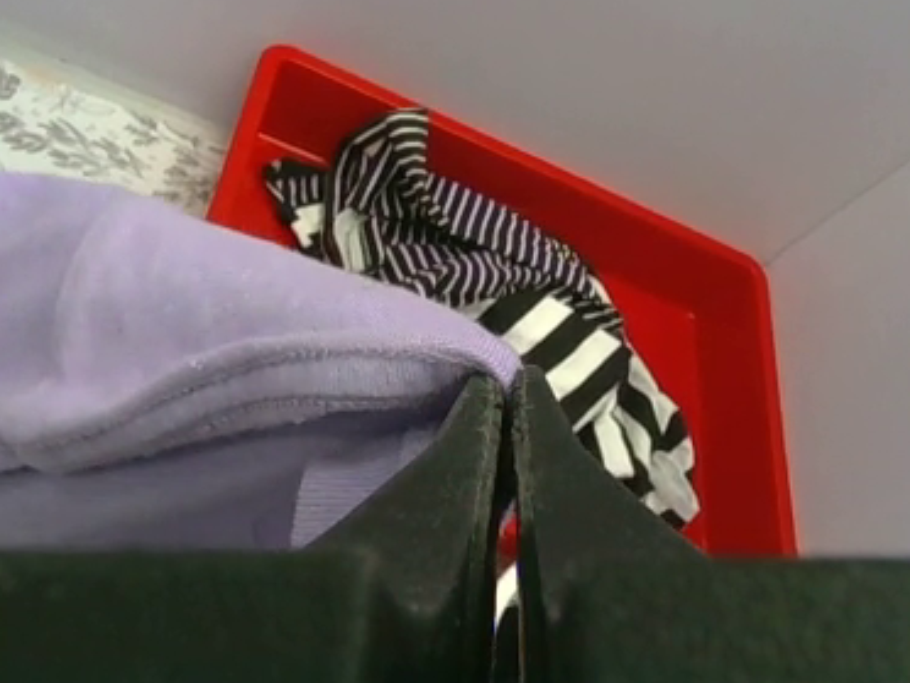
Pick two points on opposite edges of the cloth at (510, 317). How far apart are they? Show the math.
True span ≈ 34.6 cm
Endpoints: (338, 156), (692, 487)
Apparent span = √((692 − 338)² + (487 − 156)²) = 485 px
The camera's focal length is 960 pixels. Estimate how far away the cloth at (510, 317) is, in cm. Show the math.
Distance = focal length × true span / apparent span = 960 × 34.6 / 485 = 68.5 cm
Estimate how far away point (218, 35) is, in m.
0.643
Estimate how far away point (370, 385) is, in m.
0.147
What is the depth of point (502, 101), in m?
0.682
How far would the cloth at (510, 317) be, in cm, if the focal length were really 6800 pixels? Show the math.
Distance = focal length × true span / apparent span = 6800 × 34.6 / 485 = 485.1 cm
